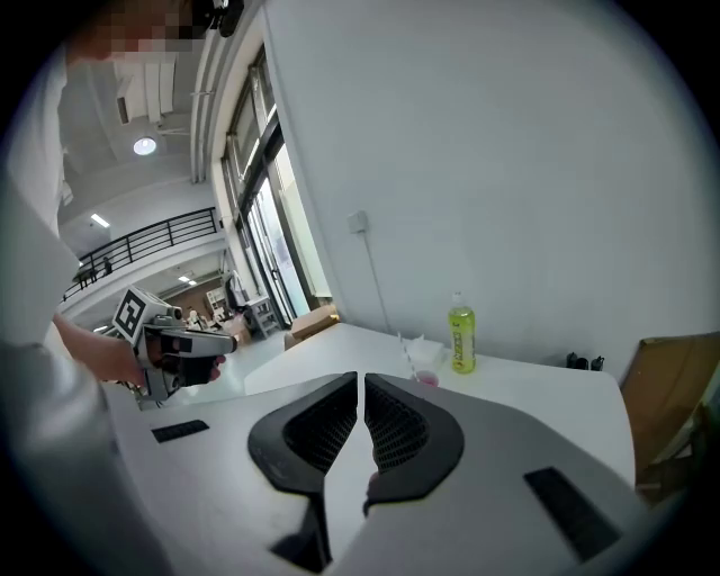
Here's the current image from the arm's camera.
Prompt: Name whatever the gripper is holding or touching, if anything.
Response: Nothing.

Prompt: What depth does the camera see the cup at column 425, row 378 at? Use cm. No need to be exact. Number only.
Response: 34

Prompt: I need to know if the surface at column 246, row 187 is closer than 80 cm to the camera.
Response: no

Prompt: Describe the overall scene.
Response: A black two-fingered gripper points toward a white table against a plain white wall, with a bottle of yellow-green liquid and a few small items on the table. On the left, a person in a light top has a hand in a device with a black-and-white marker on it. Behind them is a bright indoor space with tall windows and an upper level with a black railing.

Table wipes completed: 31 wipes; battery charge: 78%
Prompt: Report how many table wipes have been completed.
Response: 31 table wipes have been completed.

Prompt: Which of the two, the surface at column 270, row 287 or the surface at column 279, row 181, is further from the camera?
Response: surface at column 270, row 287

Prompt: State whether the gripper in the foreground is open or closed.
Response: The gripper is nearly closed, with a narrow gap between its fingers.

